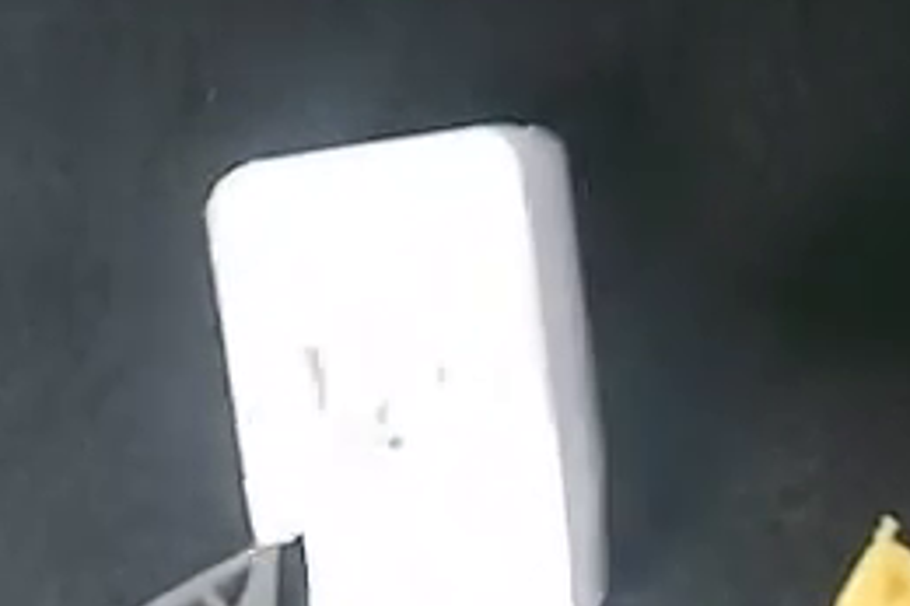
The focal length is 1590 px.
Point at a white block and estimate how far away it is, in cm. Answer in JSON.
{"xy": [411, 387], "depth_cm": 14.6}
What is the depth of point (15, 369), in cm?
18.2
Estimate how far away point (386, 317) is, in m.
0.146
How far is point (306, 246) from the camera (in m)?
0.147
